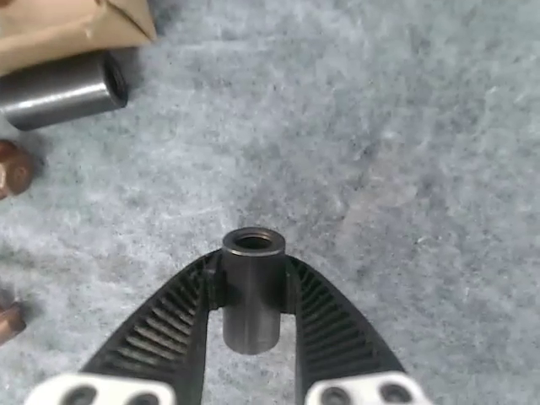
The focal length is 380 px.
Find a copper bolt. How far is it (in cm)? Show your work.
Location: (15, 162)
Edges: (16, 147), (16, 194)
Size in pixels = 194 - 147 = 47 px
Actual size ~ 1.7 cm
Distance = focal length * actual size / size in pixels = 380 * 1.7 / 47 = 13.7 cm
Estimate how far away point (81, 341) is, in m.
0.147
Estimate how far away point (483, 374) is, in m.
0.148
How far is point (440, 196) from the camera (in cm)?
13.6
